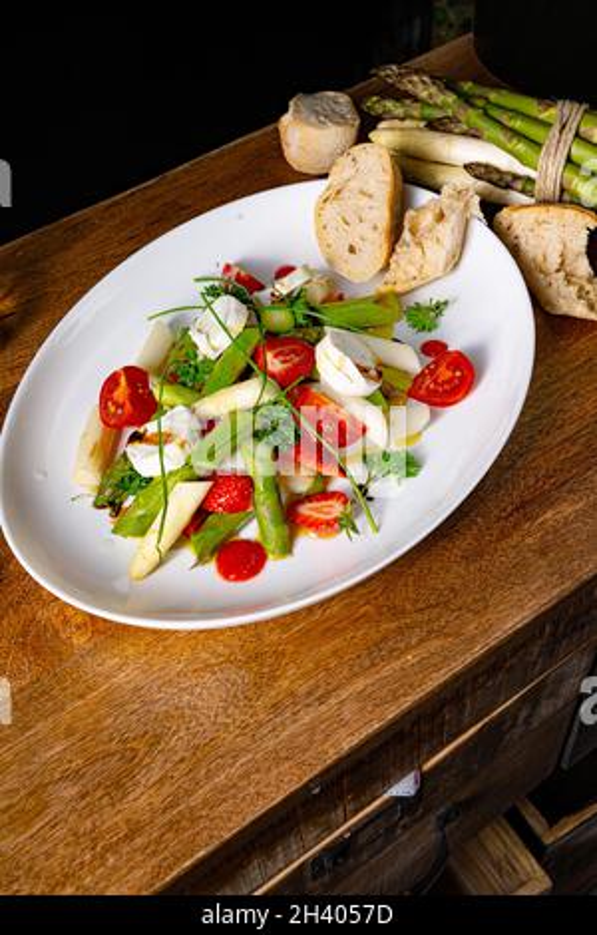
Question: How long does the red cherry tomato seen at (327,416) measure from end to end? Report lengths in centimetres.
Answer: around 4.4 cm

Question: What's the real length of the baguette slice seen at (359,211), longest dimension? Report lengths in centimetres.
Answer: around 8.2 cm

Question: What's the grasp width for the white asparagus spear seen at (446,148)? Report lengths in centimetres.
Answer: around 1.8 cm

